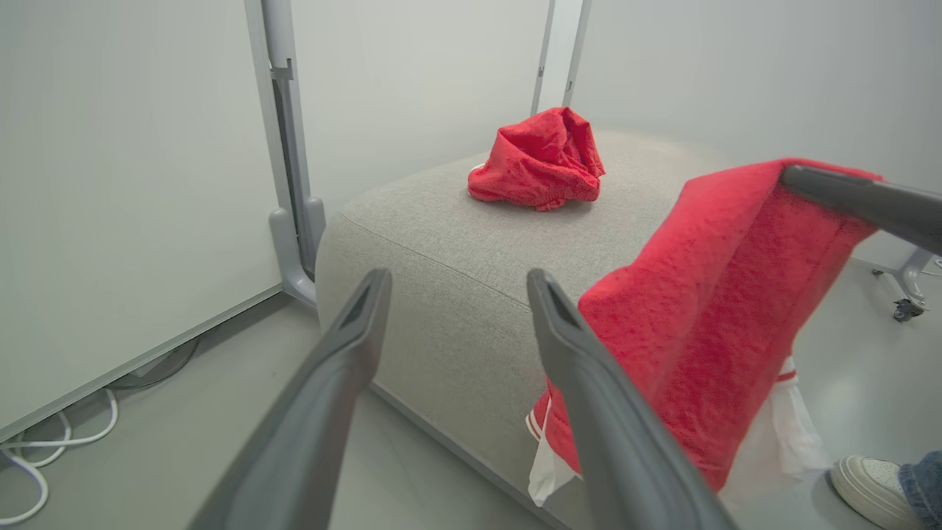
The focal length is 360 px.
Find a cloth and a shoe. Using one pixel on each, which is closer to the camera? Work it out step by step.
Cloth: at (541, 171), depth ≈ 41.4 cm
Shoe: at (865, 481), depth ≈ 49.5 cm
Compare the depths: 41.4 < 49.5
Closer: cloth
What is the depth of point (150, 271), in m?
0.529
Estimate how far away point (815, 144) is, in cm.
96.7
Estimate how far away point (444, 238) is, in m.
0.409
